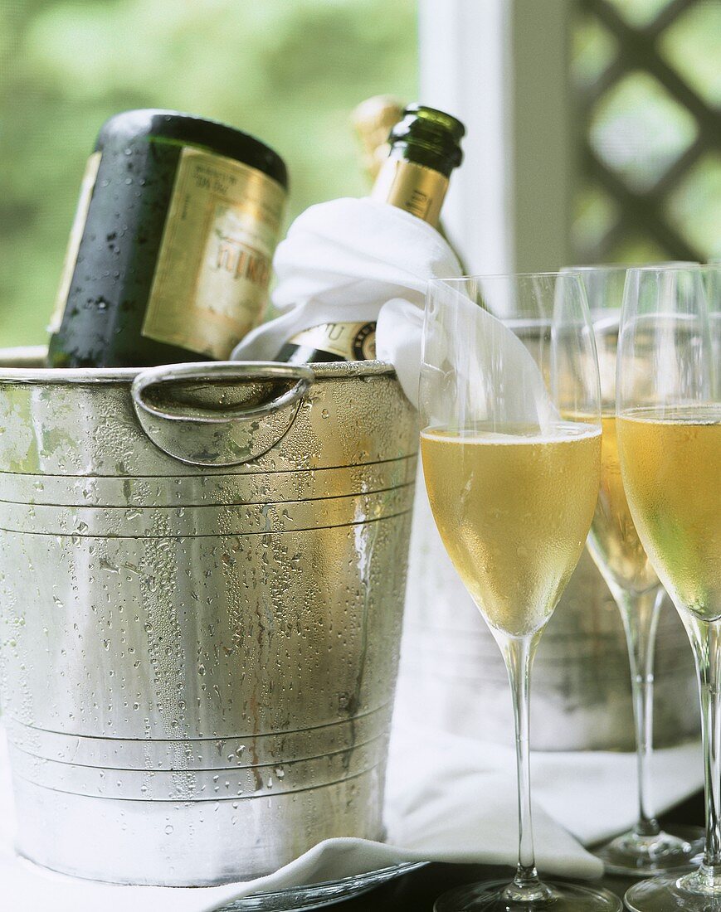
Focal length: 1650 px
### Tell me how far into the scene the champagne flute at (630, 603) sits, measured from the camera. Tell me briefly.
In this image, the depth of the champagne flute at (630, 603) is roughly 66.8 cm.

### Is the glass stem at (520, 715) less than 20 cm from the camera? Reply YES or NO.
NO

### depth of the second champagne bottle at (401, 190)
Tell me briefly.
From the viewpoint of this photo, the second champagne bottle at (401, 190) is 66.3 cm away.

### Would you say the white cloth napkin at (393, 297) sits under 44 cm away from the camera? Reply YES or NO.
NO

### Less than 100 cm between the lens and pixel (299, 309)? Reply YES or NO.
YES

